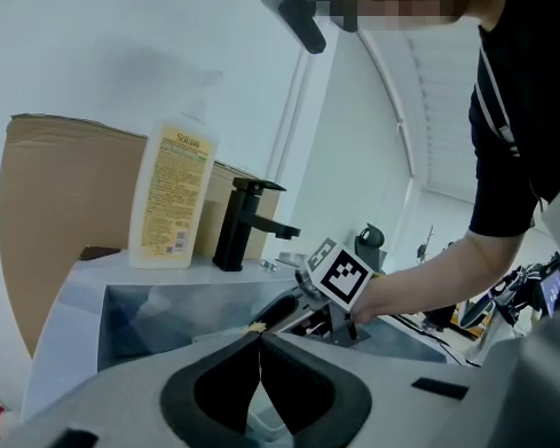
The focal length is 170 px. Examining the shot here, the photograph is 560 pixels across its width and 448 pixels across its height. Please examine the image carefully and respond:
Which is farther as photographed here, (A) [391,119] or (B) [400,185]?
(B) [400,185]

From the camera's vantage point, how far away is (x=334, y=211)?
1172 millimetres

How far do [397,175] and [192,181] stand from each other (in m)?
2.634

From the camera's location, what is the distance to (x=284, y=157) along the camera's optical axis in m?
0.493

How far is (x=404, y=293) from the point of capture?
21.7 cm

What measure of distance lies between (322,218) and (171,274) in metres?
0.983

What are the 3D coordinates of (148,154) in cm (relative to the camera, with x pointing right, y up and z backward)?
(-16.0, 9.3, -17.4)

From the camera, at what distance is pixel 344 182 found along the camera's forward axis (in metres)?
1.164

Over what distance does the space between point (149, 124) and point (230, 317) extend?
1.317 ft

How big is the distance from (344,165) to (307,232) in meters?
0.514

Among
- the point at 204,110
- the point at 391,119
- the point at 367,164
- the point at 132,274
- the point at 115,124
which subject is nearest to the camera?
the point at 132,274

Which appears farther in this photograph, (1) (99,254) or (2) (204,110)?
(2) (204,110)

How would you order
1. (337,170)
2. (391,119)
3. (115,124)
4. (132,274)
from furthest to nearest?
(391,119), (337,170), (115,124), (132,274)

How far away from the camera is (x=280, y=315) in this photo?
0.901 feet

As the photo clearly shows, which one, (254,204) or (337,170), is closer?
(254,204)

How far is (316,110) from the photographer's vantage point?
0.527 meters

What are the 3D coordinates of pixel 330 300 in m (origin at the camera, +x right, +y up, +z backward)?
(0.066, -0.095, -0.203)

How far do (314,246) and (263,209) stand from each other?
75.6cm

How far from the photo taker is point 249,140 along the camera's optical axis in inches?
16.47

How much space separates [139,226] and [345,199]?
1.249 m

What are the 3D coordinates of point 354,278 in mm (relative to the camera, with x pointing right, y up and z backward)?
(96, -68, -208)

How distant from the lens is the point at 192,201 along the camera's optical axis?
228 mm

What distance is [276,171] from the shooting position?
1.614 feet
